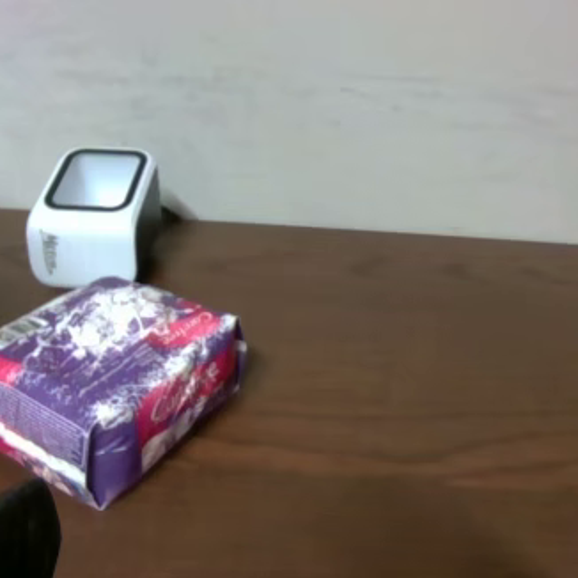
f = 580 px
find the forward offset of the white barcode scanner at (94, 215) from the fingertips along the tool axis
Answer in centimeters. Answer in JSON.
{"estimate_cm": 37.4}
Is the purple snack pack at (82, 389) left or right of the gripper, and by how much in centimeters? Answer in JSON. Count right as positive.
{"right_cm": -12.6}
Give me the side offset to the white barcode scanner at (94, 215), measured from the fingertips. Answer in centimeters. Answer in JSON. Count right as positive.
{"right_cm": -19.3}
